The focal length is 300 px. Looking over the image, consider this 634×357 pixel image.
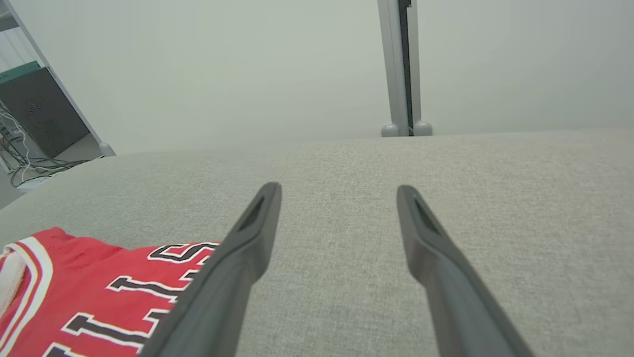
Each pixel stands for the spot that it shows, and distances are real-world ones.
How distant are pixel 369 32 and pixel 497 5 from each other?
0.23 metres

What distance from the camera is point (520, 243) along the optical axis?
18.8 cm

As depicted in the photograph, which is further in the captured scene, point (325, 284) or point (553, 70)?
point (553, 70)

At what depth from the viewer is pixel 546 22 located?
1.497ft

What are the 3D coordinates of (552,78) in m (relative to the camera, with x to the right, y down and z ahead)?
(0.430, -0.183, 0.498)

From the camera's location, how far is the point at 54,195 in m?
0.48

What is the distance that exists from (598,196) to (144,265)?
0.34 metres

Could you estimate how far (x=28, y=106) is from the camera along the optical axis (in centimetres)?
163.5

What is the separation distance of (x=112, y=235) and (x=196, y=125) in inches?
23.23

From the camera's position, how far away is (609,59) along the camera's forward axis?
0.45 m

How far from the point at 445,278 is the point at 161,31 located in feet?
2.78

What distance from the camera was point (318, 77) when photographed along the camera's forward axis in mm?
653

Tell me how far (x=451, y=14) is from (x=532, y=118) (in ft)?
0.85

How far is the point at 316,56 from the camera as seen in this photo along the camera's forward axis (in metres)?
0.63

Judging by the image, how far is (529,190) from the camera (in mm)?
226

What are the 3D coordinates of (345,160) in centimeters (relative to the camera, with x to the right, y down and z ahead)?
(3.2, -2.0, 34.0)

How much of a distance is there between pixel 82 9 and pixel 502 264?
3.369 ft

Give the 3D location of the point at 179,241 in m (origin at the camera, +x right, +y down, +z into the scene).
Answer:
(-0.125, 0.058, 0.281)

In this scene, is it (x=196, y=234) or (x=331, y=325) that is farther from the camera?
(x=196, y=234)

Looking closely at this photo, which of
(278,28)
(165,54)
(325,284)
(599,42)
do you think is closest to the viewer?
(325,284)

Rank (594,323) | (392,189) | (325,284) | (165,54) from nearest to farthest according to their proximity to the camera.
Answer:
(594,323) → (325,284) → (392,189) → (165,54)

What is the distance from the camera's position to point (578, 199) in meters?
0.21

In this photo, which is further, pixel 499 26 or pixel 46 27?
pixel 46 27
